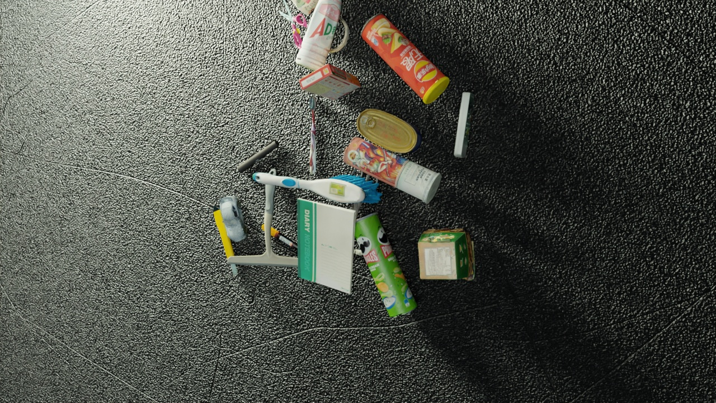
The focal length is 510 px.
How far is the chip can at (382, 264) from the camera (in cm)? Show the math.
Edge pixels: (362, 217), (404, 314)
True size across the line of sight: about 24.0 cm
Apparent size = sqrt((404 - 362)^2 + (314 - 217)^2) = 106 px
Depth = focal length * true size / apparent size = 510 * 24.0 / 106 = 115.5 cm
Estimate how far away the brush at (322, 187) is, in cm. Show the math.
Edge pixels: (255, 181), (377, 191)
True size across the line of sight: about 28.7 cm
Apparent size = sqrt((377 - 255)^2 + (191 - 181)^2) = 122 px
Depth = focal length * true size / apparent size = 510 * 28.7 / 122 = 120.0 cm
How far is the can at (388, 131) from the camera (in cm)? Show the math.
Edge pixels: (357, 117), (419, 145)
True size across the line of sight: about 15.2 cm
Apparent size = sqrt((419 - 357)^2 + (145 - 117)^2) = 68 px
Depth = focal length * true size / apparent size = 510 * 15.2 / 68 = 114.0 cm
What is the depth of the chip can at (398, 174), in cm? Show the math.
Edge pixels: (347, 146), (436, 190)
True size across the line of sight: about 22.3 cm
Apparent size = sqrt((436 - 347)^2 + (190 - 146)^2) = 99 px
Depth = focal length * true size / apparent size = 510 * 22.3 / 99 = 114.9 cm
